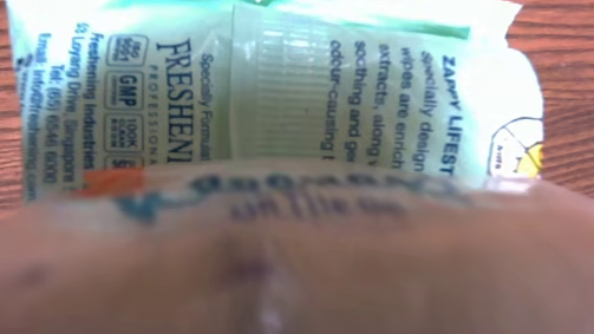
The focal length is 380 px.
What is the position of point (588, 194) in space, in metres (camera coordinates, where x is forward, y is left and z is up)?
(0.183, -0.136, -0.013)

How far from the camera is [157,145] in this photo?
0.10 m

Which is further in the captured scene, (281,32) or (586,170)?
(586,170)

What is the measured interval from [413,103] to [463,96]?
0.60 inches

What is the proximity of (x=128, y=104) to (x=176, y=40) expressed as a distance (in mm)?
21

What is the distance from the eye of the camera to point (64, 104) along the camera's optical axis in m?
0.10

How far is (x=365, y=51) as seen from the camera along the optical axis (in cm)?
10.7

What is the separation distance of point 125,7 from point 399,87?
0.263 feet

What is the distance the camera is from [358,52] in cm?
10.7

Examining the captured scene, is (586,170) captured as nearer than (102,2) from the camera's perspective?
No

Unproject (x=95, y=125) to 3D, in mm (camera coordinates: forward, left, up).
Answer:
(99, 53, 11)

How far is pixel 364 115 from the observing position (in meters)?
0.11

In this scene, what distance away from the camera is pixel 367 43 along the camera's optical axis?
4.25 inches

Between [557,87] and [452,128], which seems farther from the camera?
[557,87]

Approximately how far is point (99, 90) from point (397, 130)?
0.267 ft

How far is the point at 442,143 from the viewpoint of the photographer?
0.11m

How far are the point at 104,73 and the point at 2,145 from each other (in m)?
0.07

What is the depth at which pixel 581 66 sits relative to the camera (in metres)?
0.18

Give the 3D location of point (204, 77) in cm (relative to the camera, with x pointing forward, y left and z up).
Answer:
(10.1, 2.5, 2.4)

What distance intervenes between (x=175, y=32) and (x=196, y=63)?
0.01 metres

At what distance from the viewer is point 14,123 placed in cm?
13.7
